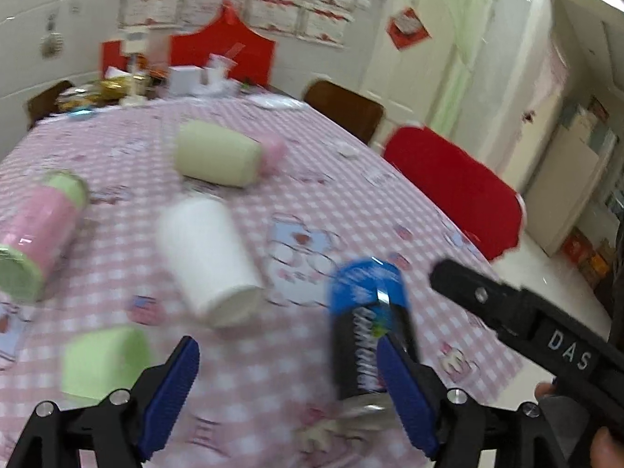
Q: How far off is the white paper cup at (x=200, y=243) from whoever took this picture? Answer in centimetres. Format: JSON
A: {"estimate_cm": 19.7}
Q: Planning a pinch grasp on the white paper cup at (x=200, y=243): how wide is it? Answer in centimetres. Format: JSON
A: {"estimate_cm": 5.7}
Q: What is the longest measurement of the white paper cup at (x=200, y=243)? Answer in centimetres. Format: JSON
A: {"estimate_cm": 10.7}
